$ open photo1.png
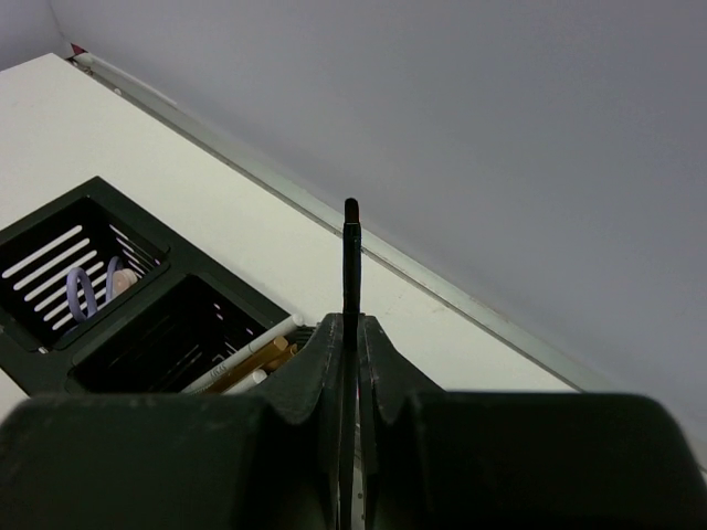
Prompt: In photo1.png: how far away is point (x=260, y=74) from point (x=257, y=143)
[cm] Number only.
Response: 9.4

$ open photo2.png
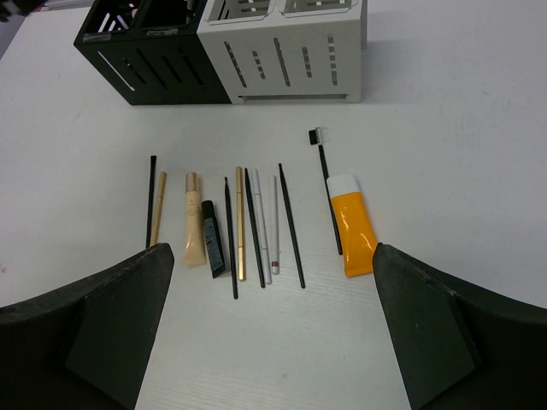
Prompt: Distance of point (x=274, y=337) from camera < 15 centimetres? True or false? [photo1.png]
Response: False.

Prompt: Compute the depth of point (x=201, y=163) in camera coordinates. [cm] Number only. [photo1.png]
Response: 48.3

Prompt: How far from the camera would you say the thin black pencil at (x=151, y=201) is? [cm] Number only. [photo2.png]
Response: 46.9

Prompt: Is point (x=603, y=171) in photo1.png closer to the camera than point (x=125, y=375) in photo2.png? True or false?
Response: False.

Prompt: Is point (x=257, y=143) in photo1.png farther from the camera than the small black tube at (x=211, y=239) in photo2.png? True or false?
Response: True.

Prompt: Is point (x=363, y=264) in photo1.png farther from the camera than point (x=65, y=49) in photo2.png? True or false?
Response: False.

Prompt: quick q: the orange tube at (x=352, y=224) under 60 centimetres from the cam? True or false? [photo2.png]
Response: True.

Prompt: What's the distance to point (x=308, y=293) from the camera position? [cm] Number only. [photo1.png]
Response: 39.4

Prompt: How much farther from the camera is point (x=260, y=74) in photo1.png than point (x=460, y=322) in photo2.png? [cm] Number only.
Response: 33.8

